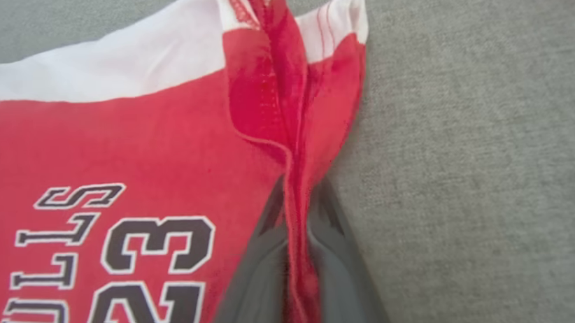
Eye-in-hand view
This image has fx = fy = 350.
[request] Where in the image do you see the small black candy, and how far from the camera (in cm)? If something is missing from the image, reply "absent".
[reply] absent
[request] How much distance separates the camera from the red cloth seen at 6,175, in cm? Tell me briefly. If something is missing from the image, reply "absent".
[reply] It's 13.0 cm away.
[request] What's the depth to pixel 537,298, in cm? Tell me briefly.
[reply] It's 7.7 cm away.
